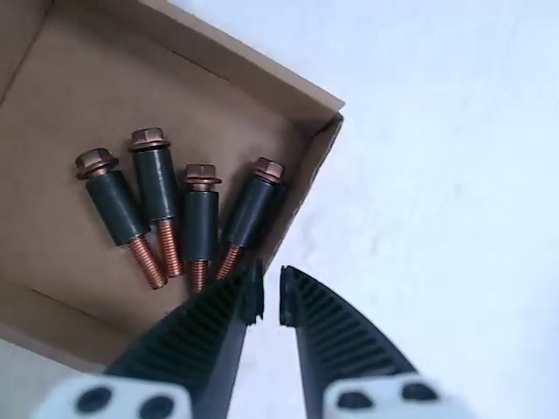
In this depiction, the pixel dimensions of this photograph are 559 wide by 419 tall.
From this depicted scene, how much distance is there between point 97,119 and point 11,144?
0.042 metres

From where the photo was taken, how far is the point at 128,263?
0.663 ft

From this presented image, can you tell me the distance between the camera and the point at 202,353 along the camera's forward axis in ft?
0.294

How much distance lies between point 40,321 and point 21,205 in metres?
0.059

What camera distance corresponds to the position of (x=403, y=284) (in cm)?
22.0

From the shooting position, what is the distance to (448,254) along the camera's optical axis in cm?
22.2

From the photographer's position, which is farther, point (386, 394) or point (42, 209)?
point (42, 209)

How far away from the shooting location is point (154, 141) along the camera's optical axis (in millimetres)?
183

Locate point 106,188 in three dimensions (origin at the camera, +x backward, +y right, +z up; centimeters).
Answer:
(-18.3, -8.5, 1.0)

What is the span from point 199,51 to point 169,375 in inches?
5.74

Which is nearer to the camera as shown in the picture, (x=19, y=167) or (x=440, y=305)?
(x=19, y=167)

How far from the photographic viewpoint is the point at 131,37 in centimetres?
19.4

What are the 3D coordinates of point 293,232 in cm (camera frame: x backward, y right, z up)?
(-21.1, 0.2, -1.2)

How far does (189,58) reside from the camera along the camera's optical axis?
19.7 cm

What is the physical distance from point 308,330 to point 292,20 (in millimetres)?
166

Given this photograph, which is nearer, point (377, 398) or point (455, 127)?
point (377, 398)

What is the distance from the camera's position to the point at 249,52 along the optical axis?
16.2 centimetres

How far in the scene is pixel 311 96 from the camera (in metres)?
0.167

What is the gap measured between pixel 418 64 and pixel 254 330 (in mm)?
169

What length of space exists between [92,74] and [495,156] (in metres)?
0.217

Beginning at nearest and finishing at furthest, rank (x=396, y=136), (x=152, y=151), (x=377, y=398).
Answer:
(x=377, y=398), (x=152, y=151), (x=396, y=136)

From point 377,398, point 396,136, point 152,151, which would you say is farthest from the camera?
point 396,136

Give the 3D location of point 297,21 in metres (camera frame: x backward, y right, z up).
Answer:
(-0.205, 0.005, 0.098)
